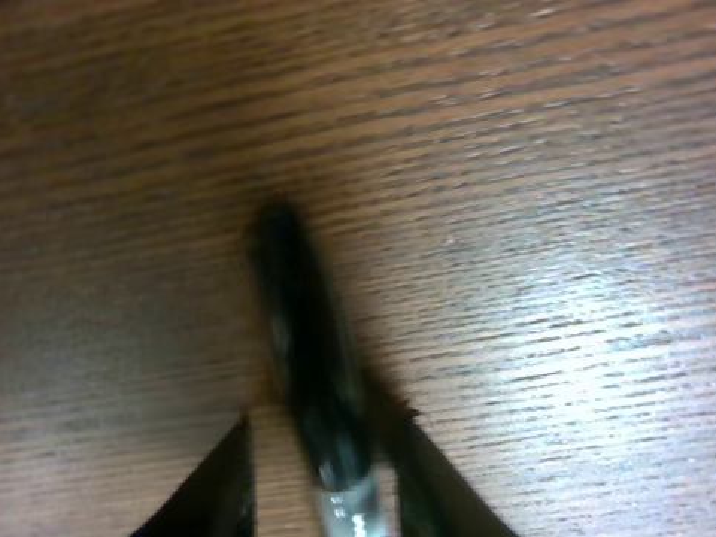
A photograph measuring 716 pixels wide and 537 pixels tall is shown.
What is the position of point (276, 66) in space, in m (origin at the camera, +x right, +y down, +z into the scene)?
(-0.012, -0.030, 0.072)

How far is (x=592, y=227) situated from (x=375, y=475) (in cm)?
6.3

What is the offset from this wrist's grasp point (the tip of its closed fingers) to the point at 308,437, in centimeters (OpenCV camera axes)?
(-0.3, -0.3, -0.4)

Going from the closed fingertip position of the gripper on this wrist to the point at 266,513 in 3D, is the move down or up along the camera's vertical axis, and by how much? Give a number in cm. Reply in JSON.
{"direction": "down", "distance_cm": 1.9}

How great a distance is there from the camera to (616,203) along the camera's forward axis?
8.2 cm

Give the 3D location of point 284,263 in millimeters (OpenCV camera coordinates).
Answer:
(-13, -1, 81)

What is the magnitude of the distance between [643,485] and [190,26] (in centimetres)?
12.3

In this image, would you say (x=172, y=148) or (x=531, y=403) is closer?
(x=172, y=148)

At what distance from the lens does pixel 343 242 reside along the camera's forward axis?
3.24 inches

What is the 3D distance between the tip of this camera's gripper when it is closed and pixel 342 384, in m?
0.01

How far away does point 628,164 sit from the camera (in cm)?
8.0

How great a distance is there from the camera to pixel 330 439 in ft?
0.29

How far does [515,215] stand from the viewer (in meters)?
0.08

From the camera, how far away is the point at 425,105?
0.07 m

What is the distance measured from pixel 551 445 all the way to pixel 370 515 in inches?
1.54

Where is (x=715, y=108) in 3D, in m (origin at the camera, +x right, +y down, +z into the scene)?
(0.055, -0.025, 0.077)

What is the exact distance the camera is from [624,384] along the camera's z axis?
0.10m

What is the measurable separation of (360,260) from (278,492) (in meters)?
0.06

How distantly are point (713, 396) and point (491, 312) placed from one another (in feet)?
0.16

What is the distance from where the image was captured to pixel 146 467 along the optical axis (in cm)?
9.8

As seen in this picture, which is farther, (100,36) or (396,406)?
(396,406)

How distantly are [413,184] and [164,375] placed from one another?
0.06 m

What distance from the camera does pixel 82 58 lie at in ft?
0.23

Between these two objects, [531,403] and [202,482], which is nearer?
[202,482]

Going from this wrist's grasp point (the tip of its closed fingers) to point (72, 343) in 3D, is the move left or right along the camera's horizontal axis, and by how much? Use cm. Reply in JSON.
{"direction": "left", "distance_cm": 4.7}
